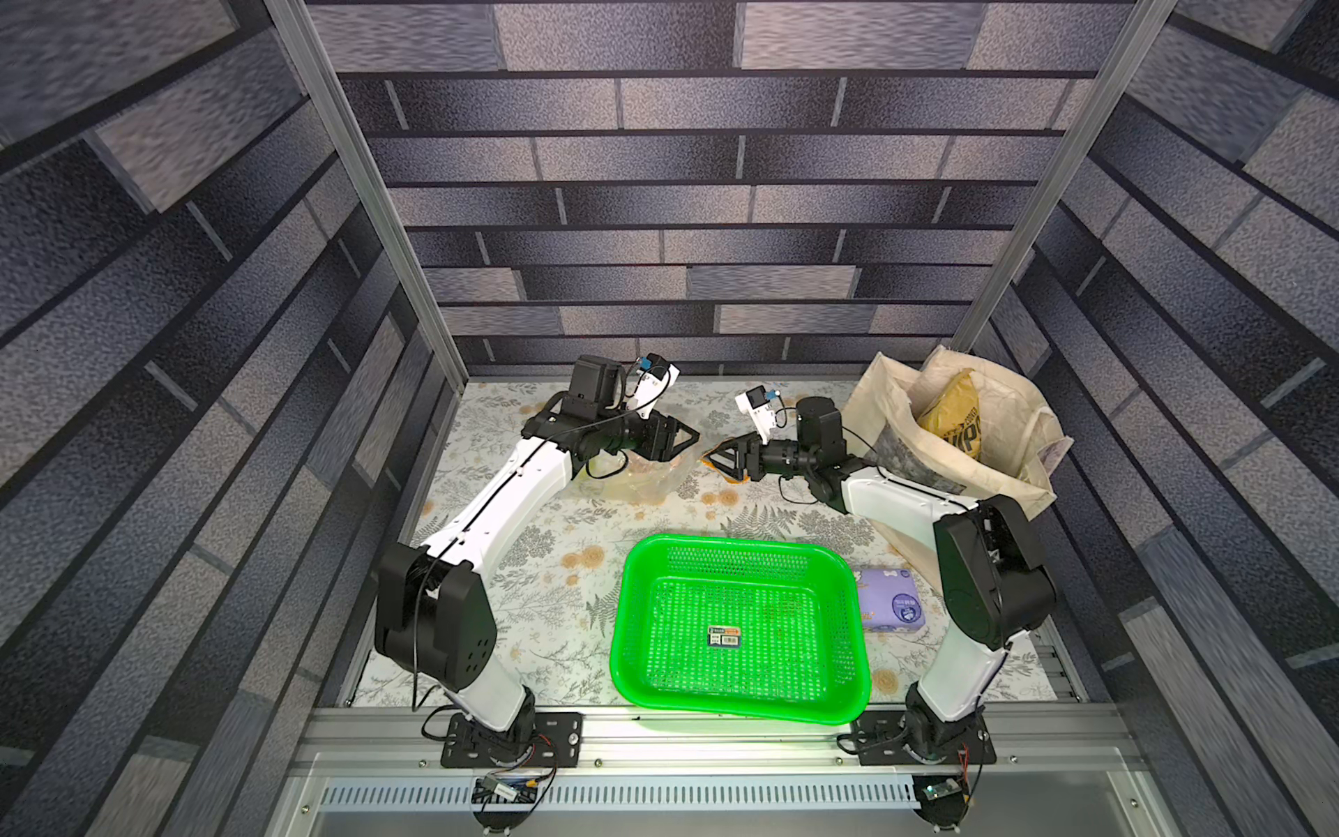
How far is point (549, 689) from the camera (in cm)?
80.4
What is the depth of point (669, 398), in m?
1.20
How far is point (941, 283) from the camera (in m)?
1.08
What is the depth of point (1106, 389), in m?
0.79
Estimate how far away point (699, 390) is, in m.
1.22
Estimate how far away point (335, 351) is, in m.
0.82
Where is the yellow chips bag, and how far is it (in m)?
(955, 414), 0.840 m
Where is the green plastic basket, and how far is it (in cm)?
(770, 626), 86.2 cm
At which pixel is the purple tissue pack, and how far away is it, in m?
(891, 598), 0.831 m
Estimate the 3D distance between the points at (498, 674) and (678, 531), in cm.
45.0
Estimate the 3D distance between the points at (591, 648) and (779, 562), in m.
0.35
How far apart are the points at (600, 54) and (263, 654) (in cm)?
97.6
